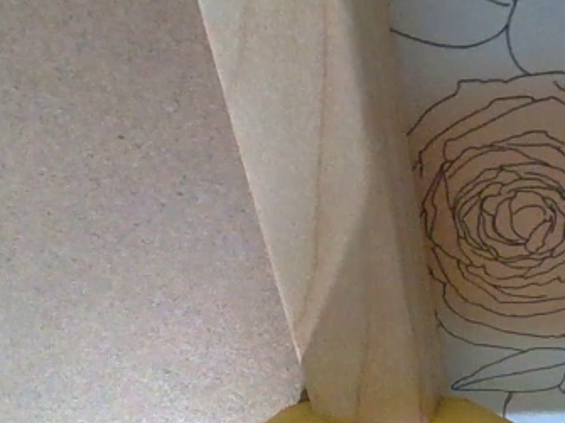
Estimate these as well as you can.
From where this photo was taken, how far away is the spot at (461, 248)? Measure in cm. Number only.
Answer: 8.5
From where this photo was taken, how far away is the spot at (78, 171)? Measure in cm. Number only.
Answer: 9.7
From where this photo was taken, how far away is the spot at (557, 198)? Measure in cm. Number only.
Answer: 7.7
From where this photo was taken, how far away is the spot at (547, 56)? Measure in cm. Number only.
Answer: 6.9
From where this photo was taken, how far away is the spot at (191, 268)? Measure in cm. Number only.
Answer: 9.9
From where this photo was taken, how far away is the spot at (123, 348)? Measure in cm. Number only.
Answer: 11.3
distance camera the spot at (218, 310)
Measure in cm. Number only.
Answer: 10.2
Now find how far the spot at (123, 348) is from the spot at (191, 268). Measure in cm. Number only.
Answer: 2.3
